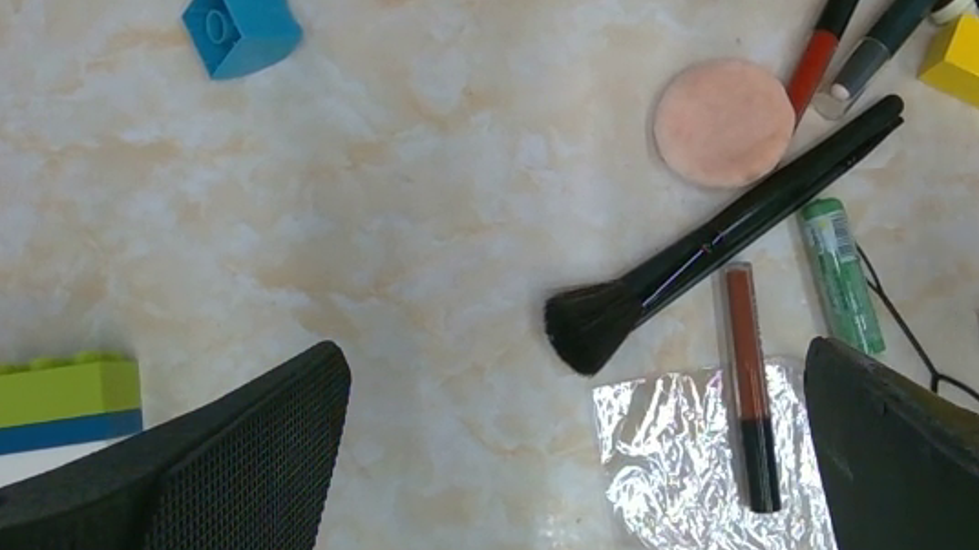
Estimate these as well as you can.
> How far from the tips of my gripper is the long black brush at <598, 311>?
6.9 in
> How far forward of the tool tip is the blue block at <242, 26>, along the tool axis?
7.4 in
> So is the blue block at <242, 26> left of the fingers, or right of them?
Left
